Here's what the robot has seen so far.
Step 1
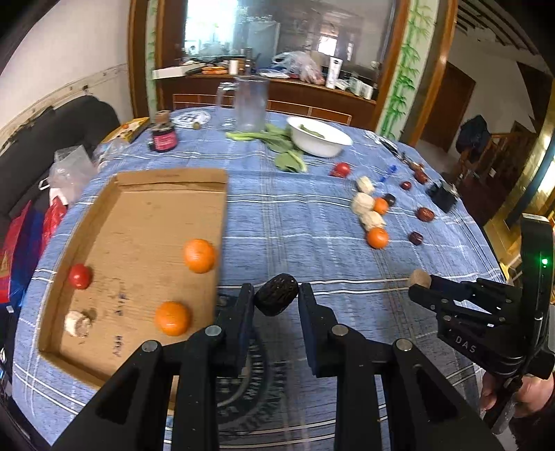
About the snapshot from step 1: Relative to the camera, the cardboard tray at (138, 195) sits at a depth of 29.8cm.
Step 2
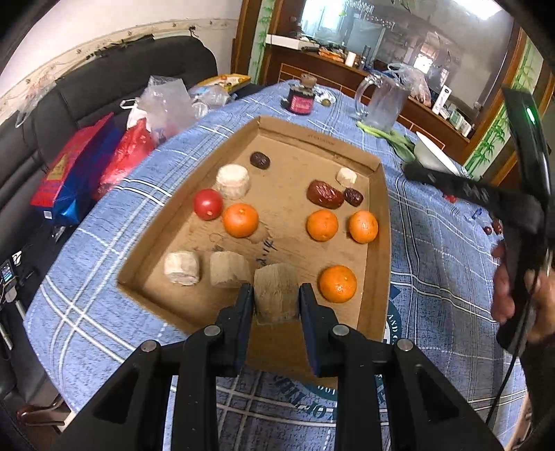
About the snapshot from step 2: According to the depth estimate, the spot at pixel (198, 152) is 26.4cm from the camera.
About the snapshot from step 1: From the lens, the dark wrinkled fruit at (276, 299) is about 11.4cm away.
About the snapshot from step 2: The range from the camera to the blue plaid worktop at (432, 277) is 22.5cm.
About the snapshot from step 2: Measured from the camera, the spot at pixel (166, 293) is 16.1cm away.
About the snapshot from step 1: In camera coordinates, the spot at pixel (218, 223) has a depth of 27.8cm.
